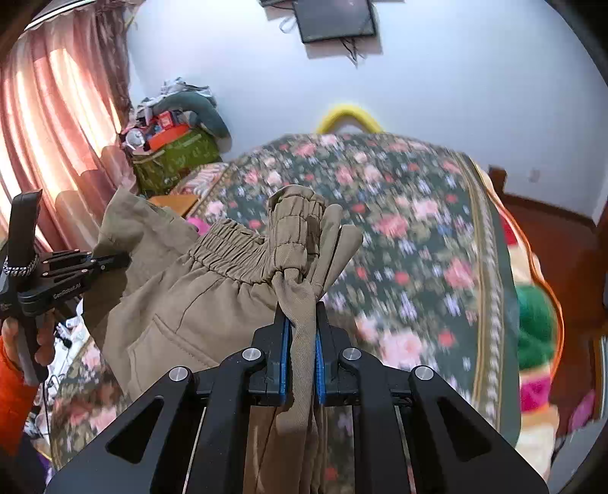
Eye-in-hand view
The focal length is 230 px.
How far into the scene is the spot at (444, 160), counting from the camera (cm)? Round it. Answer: about 44 centimetres
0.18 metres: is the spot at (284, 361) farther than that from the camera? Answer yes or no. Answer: no
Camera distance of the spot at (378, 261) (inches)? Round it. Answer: about 14 inches
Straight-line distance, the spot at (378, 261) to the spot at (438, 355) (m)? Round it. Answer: about 0.18 metres
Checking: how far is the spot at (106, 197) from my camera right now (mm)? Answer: about 1263 millimetres
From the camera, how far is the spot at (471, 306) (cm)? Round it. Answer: about 23 centimetres
